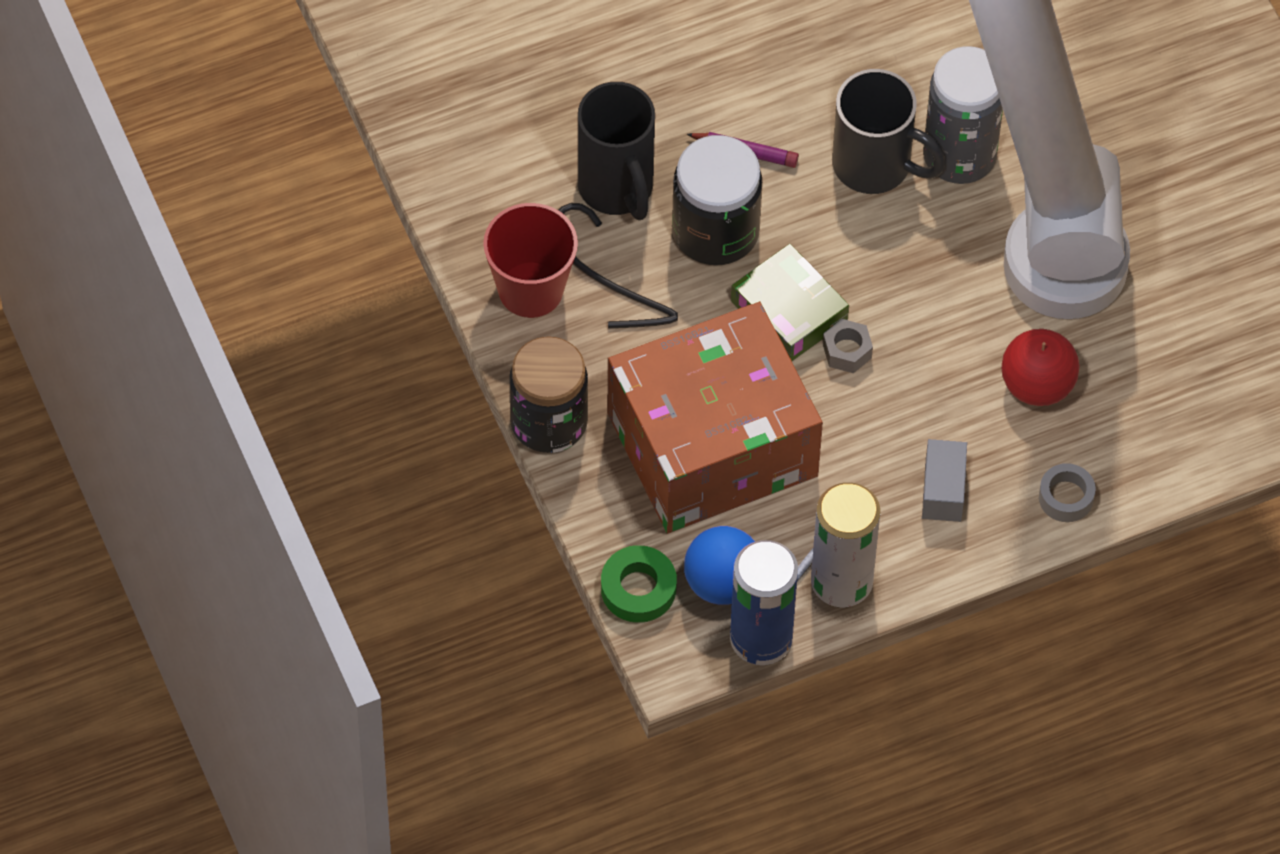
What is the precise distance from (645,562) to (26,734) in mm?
1096

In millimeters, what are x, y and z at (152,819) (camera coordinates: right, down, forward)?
(-487, 392, 5549)

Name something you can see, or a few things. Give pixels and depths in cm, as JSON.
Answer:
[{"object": "box", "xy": [792, 299], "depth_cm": 482.6}, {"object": "jar", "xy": [964, 115], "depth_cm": 481.8}]

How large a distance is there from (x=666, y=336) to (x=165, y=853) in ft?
3.506

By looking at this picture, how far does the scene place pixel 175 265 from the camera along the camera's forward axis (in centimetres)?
457.0

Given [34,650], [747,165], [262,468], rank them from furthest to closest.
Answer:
1. [34,650]
2. [747,165]
3. [262,468]

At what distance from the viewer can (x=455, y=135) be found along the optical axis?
16.201 ft

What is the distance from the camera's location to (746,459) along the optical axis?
15.385 ft

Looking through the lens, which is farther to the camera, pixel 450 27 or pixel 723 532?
pixel 450 27

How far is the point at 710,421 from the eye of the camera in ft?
15.383

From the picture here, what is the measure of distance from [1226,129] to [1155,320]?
0.688 ft

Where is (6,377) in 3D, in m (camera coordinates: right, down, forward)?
(-0.660, -0.052, 5.792)

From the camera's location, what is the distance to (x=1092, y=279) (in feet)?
15.858

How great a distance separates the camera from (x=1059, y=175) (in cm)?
468.3

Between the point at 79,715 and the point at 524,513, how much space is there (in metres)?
0.504

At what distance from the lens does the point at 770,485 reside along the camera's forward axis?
4.751 m

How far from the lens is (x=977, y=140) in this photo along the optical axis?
4.852 meters

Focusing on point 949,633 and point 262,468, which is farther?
point 949,633
